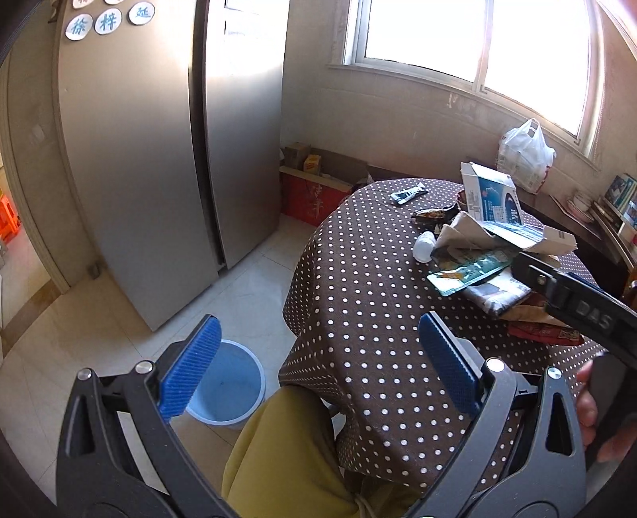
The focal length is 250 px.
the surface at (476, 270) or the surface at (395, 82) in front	surface at (476, 270)
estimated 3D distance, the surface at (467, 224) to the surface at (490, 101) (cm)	112.8
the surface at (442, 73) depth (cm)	95.2
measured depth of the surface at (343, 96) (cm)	118.0
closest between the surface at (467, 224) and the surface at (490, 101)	surface at (467, 224)
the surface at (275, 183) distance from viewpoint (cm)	120.8
